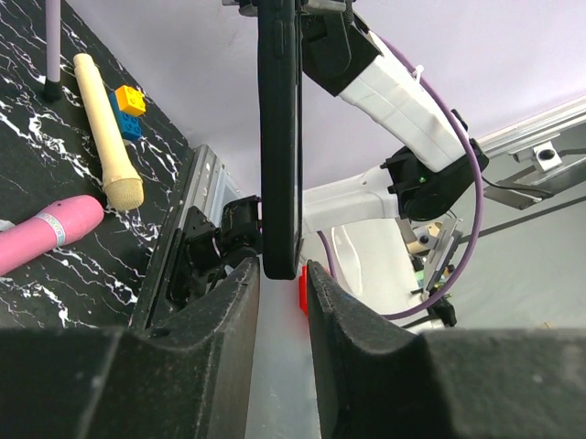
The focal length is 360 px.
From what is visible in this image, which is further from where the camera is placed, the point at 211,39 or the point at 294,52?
the point at 211,39

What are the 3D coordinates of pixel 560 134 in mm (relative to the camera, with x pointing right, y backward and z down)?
(577, -744, -184)

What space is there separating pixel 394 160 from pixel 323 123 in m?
0.30

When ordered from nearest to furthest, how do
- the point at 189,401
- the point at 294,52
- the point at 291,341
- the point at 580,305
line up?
the point at 189,401 → the point at 294,52 → the point at 291,341 → the point at 580,305

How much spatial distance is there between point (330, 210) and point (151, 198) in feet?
0.91

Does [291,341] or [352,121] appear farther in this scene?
[291,341]

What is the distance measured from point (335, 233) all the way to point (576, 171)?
0.89m

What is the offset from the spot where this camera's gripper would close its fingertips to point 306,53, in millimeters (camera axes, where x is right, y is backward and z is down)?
(19, -162, -166)

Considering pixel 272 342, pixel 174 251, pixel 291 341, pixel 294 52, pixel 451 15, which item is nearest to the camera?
pixel 294 52

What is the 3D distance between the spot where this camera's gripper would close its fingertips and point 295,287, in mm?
808

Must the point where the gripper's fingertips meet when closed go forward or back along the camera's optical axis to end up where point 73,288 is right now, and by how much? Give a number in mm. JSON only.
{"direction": "forward", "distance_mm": 234}

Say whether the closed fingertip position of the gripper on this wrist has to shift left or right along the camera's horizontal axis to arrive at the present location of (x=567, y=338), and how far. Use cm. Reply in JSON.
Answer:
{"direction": "right", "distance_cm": 2.8}

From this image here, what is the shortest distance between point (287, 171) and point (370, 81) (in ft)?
0.87

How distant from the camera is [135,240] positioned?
0.49 m

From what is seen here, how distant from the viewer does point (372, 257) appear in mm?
1997

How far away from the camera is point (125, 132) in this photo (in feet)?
1.66

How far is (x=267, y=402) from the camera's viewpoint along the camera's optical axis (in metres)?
0.63

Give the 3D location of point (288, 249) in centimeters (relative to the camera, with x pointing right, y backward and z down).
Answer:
(0.1, -13.0, 1.0)

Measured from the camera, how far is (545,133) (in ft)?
2.42

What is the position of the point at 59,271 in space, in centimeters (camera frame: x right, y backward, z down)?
(-24.1, -37.7, 5.2)

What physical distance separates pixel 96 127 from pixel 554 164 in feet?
2.81

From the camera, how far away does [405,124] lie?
1.258ft

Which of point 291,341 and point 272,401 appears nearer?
point 272,401

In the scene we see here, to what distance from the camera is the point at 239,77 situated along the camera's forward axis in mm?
674

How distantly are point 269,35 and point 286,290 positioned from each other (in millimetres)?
798

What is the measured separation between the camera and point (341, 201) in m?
0.49

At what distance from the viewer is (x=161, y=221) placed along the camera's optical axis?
0.56 metres
